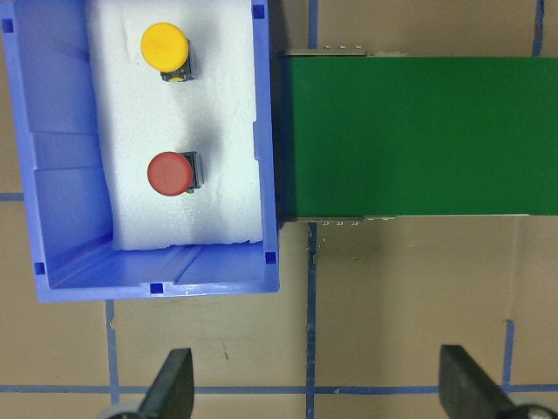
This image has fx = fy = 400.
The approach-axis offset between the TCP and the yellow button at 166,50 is 0.19 m.
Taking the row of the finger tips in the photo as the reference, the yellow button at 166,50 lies above it.
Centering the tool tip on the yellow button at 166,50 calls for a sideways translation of 0.11 m left.
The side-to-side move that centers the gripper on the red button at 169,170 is 0.11 m left.
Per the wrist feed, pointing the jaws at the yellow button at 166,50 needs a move up.
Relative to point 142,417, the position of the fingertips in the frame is higher.
